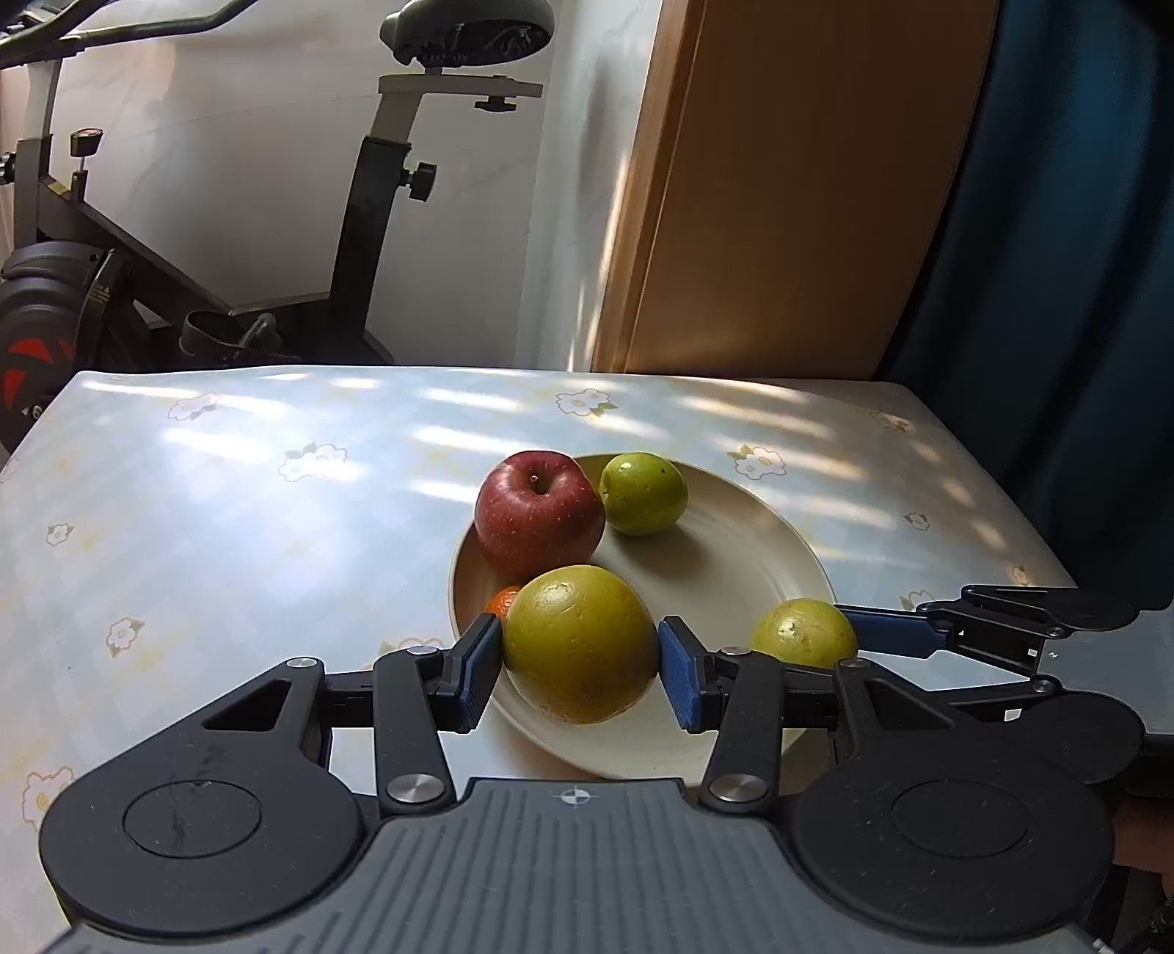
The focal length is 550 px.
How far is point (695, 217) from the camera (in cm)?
39.9
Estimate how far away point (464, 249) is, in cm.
94.7
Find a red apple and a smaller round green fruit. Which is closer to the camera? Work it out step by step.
Red apple: pixel (540, 518), depth ≈ 23.7 cm
Smaller round green fruit: pixel (642, 488), depth ≈ 28.7 cm
Compare the depths: 23.7 < 28.7
Answer: red apple
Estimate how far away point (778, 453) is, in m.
0.404
